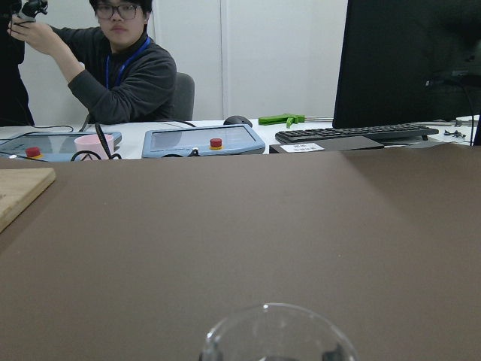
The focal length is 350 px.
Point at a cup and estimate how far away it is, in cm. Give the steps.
Location: (267, 331)
Endpoints: (209, 332), (341, 332)
Span in the image = 341 − 209 = 132 px
Actual span ≈ 8.5 cm
Depth = focal length × actual span / span in the image = 350 × 8.5 / 132 = 22.5 cm
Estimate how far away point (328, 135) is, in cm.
92.4
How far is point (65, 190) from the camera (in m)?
0.437
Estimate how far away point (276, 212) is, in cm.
38.3
